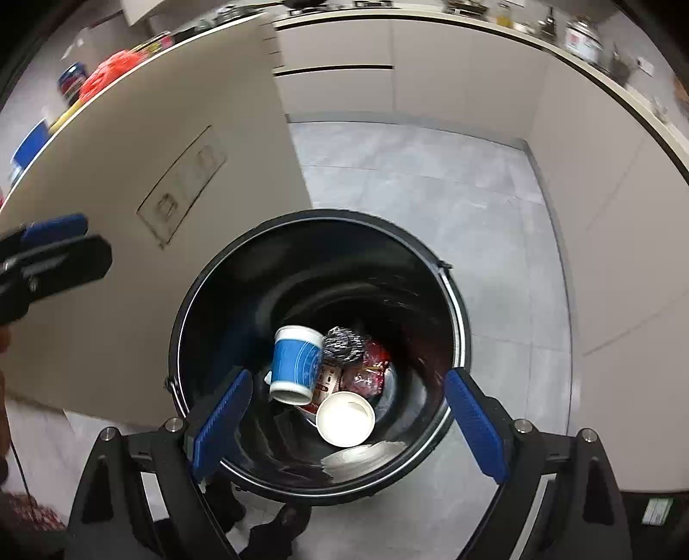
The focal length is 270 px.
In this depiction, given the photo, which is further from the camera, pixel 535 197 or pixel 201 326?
pixel 535 197

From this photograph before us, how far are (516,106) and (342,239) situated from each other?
160.0 centimetres

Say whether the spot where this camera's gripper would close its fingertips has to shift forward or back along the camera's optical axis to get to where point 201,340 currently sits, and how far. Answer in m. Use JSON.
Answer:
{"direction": "forward", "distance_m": 0.102}

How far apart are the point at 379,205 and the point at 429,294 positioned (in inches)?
39.16

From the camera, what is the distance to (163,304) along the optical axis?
318mm

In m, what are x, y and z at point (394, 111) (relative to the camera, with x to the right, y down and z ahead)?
(0.297, -1.157, 1.335)

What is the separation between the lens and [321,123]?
1.512 m

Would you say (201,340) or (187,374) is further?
(201,340)

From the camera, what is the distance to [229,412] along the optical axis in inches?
3.30

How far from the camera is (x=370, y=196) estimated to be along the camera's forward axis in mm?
1152

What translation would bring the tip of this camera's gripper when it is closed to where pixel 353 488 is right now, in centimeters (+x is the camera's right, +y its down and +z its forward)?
(0.3, 8.1, 0.4)

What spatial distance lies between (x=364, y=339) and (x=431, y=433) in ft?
0.800

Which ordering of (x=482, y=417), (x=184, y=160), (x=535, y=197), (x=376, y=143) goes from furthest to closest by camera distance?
(x=376, y=143), (x=535, y=197), (x=184, y=160), (x=482, y=417)

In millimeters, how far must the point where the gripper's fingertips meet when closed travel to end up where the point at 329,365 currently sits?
272

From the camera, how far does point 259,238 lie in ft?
0.813

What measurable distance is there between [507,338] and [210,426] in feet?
3.174

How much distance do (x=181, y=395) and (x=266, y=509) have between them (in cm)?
78.3

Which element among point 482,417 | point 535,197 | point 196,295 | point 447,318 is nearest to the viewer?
point 482,417

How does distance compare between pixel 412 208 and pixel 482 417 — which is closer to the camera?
pixel 482 417

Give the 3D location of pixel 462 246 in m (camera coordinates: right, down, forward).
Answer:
(0.467, -0.207, 0.986)

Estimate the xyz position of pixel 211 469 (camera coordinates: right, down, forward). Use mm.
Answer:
(-43, 54, 63)

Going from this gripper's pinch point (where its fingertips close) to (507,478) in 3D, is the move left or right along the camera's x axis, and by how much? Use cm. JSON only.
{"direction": "right", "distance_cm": 4.2}

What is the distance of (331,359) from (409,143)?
1.402 m

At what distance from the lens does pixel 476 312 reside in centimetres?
86.9

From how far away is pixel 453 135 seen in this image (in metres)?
1.328

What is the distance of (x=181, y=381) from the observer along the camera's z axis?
18.3 cm

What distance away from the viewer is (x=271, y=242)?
0.846 ft
